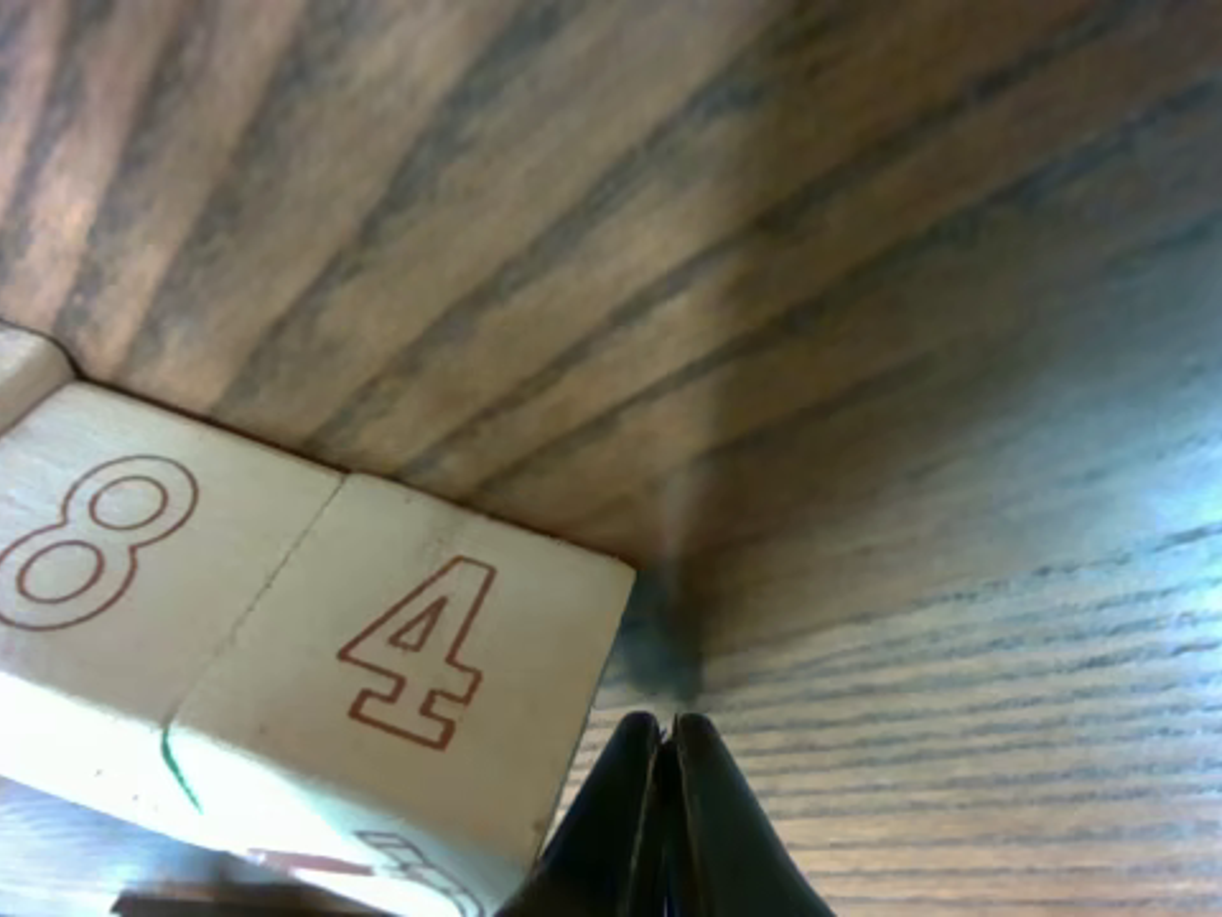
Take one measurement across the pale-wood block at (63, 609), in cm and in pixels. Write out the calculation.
Physical size ≈ 4.1 cm
Edge pixels: (1, 774), (142, 405)
Apparent size = √((142 - 1)² + (774 - 405)²) = 395 px
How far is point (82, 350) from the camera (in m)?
0.082
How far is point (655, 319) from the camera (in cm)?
6.0
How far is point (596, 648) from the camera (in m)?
0.076
